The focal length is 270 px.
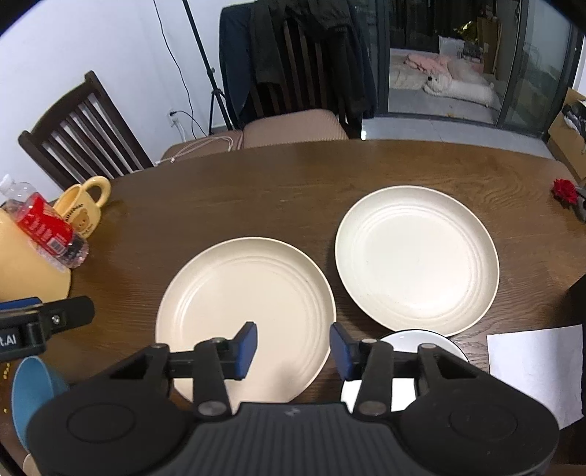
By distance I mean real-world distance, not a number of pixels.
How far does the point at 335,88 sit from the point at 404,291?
906mm

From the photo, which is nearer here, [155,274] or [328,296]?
[328,296]

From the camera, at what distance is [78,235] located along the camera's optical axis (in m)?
0.370

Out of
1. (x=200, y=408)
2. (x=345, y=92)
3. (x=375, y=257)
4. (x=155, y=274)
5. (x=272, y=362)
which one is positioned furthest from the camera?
(x=345, y=92)

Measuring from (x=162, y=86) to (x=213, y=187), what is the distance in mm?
1190

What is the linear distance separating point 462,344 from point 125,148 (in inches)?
47.07

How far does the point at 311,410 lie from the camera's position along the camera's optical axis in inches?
2.18

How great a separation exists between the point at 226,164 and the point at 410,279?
344 millimetres

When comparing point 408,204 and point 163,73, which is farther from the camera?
point 163,73

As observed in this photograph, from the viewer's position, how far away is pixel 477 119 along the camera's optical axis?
1.589 m

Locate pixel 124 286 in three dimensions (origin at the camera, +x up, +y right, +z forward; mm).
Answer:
(-33, -250, 340)

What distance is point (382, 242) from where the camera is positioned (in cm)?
30.2

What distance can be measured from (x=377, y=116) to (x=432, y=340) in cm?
194.6

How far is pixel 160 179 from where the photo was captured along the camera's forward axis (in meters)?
0.450

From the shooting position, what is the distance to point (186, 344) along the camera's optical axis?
0.903 feet

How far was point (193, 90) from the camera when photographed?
1.205 m

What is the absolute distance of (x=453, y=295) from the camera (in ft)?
0.851

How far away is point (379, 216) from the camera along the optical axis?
0.312 metres

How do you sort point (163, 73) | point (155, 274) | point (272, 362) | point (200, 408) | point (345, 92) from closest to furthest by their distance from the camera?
point (200, 408) → point (272, 362) → point (155, 274) → point (345, 92) → point (163, 73)

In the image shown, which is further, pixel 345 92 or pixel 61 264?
pixel 345 92

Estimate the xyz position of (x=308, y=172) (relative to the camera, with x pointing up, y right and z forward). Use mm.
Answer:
(137, 20, 391)

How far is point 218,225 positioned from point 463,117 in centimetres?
220.3

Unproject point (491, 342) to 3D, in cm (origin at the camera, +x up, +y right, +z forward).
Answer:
(-8.6, 21.3, 23.0)
